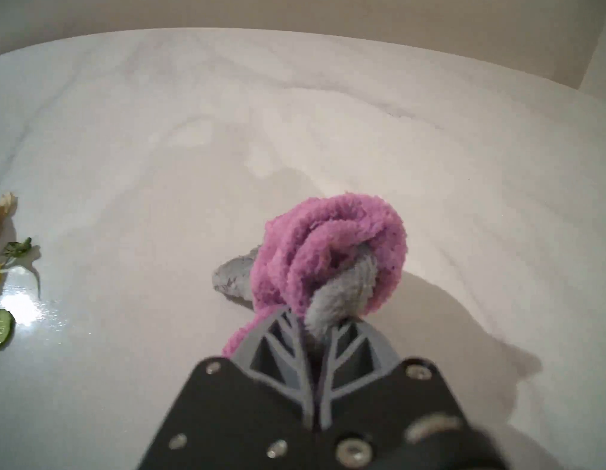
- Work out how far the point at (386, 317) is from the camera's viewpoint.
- roughly 16.4 cm
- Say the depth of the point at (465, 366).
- roughly 14.3 cm
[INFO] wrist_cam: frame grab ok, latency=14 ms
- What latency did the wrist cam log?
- The logged latency was 14 ms.
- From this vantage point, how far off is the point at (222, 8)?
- roughly 72.0 cm
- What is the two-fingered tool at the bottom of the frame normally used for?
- It's a gripper, used for grasping and holding objects.
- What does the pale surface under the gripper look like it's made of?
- It looks like white marble or a marble-effect material with grey veins.
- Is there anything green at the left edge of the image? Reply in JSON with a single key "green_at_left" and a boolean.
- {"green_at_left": true}
